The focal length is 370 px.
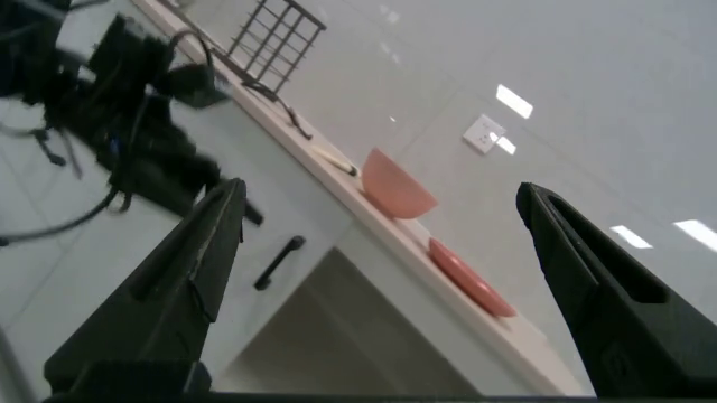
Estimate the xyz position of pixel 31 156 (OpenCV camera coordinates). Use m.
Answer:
(-0.694, -0.090, 0.776)

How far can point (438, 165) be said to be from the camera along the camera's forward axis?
105.3 centimetres

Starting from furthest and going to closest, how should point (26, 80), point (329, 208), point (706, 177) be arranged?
point (706, 177)
point (329, 208)
point (26, 80)

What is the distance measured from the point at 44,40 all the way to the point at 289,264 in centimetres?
36.8

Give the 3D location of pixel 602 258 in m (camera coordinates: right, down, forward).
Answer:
(0.061, 0.015, 0.091)

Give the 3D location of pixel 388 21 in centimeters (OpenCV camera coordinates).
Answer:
(9.8, -55.8, 115.3)

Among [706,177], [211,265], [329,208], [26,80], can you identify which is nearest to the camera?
[211,265]

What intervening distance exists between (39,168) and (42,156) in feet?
0.087

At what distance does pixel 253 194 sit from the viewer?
572 millimetres

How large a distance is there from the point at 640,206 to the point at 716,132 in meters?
0.225

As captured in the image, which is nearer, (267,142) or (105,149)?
(105,149)

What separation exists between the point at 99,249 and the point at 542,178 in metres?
1.013

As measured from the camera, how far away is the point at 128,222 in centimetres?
65.8

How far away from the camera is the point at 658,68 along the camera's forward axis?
88.4 centimetres

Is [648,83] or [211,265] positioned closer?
[211,265]

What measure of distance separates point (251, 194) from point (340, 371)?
52.9 centimetres

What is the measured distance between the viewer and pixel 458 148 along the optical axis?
1038 mm

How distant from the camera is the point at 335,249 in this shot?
0.531 metres

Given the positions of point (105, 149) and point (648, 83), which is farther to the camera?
point (648, 83)

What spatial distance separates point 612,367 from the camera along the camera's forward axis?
8.0 cm

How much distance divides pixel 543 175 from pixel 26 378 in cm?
122.6

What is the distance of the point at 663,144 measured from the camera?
0.867 m

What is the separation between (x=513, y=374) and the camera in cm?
43.0
